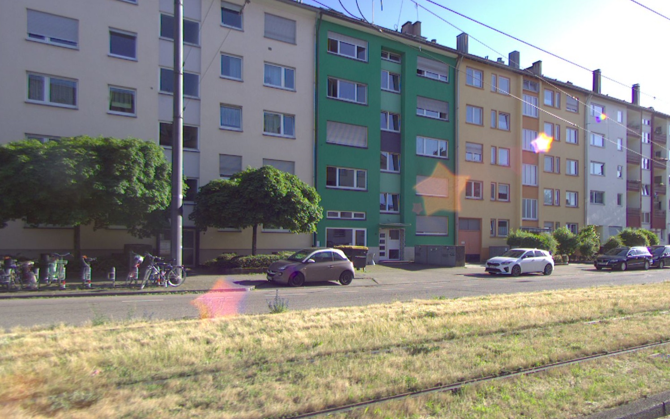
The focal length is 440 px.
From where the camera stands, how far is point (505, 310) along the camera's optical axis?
7974 millimetres

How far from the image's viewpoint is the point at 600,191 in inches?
1700

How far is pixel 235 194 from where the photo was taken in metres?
21.1

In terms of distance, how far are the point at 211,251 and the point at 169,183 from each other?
7061 mm

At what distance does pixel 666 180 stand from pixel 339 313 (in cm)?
5655

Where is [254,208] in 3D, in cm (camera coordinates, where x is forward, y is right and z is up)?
(2046, -365, 4)

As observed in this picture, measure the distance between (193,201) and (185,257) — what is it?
399cm

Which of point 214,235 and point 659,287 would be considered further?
point 214,235

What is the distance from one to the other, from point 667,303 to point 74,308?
13.2 metres

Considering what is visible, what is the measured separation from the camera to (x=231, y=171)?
84.8 feet

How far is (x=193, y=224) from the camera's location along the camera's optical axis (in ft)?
80.1

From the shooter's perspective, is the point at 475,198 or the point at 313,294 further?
the point at 475,198

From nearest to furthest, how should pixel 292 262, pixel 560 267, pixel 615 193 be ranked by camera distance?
pixel 292 262, pixel 560 267, pixel 615 193

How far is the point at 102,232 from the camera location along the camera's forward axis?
887 inches

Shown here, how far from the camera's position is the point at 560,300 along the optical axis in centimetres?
974

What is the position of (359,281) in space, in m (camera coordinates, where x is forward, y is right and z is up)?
(18.59, 1.05, -2.96)

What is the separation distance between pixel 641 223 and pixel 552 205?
1561 cm

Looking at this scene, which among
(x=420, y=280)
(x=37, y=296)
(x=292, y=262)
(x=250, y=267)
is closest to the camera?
(x=37, y=296)

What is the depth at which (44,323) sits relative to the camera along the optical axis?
8.40 m

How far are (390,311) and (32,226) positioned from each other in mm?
20122

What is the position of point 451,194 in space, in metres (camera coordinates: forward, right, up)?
(33.68, 9.01, 1.15)

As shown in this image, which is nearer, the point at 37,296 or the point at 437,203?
the point at 37,296

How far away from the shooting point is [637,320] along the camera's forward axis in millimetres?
7151
